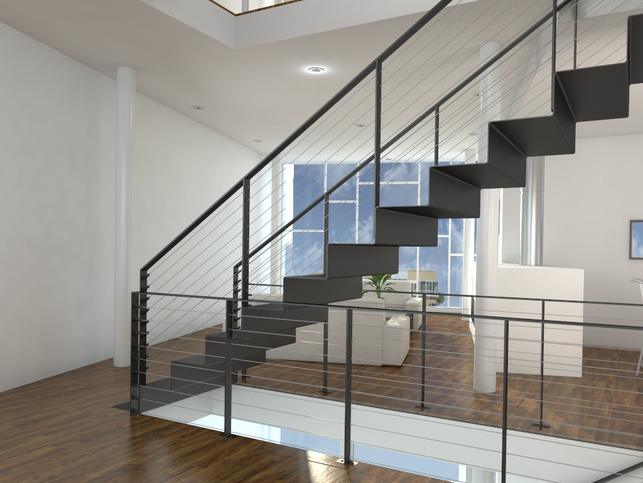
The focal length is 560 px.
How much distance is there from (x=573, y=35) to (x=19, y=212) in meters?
3.66

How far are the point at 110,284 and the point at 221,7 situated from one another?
2.45 m

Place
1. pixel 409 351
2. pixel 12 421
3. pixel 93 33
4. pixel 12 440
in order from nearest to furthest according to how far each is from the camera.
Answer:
pixel 12 440 → pixel 12 421 → pixel 93 33 → pixel 409 351

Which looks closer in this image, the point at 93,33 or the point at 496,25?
the point at 496,25

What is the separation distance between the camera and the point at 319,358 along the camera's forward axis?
4768 millimetres

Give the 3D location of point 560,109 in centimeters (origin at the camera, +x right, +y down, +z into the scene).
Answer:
(100, -61, 232)

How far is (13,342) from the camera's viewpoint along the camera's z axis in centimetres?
375

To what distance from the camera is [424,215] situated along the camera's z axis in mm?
3015

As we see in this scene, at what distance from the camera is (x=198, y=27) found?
12.1ft

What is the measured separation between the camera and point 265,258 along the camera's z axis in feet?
28.8

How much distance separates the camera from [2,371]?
3659 millimetres

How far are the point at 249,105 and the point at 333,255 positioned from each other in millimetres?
3400

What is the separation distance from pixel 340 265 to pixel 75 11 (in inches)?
91.5

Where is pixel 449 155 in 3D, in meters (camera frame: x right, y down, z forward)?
(1.92, -1.50, 8.35)

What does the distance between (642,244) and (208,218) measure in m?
4.80

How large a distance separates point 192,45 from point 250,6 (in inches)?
20.5

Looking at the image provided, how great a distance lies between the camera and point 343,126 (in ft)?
21.3

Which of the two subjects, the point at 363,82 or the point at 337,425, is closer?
the point at 337,425

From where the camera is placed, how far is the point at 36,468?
2408mm

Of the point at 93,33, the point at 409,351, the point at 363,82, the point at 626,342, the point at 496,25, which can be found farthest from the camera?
the point at 626,342

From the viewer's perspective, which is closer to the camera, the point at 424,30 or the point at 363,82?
the point at 424,30

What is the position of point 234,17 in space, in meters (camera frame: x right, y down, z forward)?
(-0.63, -1.72, 4.02)

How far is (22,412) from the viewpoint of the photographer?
321cm
